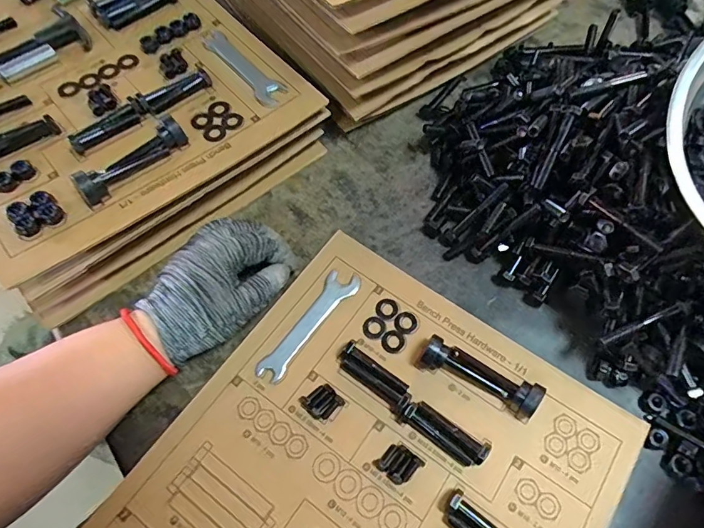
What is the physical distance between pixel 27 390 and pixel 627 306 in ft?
1.42

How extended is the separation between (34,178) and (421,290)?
1.099 feet

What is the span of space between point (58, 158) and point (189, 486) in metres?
0.29

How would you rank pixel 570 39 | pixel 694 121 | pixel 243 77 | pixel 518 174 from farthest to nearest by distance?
pixel 570 39
pixel 243 77
pixel 518 174
pixel 694 121

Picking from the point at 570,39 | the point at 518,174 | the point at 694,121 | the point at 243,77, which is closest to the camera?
the point at 694,121

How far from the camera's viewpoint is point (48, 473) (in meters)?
0.33

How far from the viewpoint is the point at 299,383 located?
373mm

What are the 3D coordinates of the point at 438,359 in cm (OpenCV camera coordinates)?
(6.9, 7.6, 36.0)

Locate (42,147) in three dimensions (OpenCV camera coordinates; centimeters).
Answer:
(-26.2, -9.9, 40.1)

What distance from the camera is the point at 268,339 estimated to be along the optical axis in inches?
15.21

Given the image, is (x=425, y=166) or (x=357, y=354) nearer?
(x=357, y=354)

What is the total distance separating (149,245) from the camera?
41.9 centimetres

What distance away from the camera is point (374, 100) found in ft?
1.51

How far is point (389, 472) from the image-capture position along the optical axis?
1.113 feet

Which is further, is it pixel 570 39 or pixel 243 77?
pixel 570 39

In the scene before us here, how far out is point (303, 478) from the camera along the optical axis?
1.120ft

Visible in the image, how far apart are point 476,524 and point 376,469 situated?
7.9 centimetres

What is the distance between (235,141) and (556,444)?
0.37m

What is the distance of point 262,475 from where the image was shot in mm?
344

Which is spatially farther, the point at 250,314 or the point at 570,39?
the point at 570,39

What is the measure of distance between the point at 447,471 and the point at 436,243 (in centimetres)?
19.6

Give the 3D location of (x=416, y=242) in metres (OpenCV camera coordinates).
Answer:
(0.061, -0.021, 0.433)

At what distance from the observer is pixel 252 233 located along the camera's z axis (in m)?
0.38
